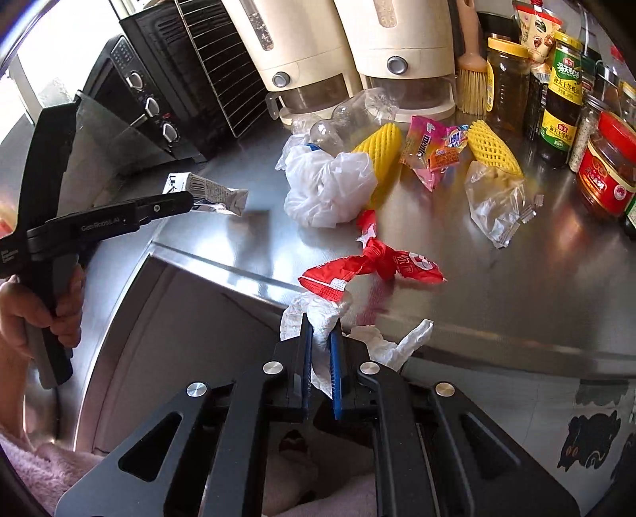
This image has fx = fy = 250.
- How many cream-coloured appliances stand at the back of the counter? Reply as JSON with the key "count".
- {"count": 2}
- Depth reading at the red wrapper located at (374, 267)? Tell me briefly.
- Roughly 14.9 centimeters from the viewpoint.
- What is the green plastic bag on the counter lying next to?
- The crumpled plastic bag is white, not green, and it lies next to a yellow ridged item.
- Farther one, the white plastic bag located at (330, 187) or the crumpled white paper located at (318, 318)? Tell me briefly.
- The white plastic bag, by depth.
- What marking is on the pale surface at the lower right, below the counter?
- Dark animal-shaped silhouettes
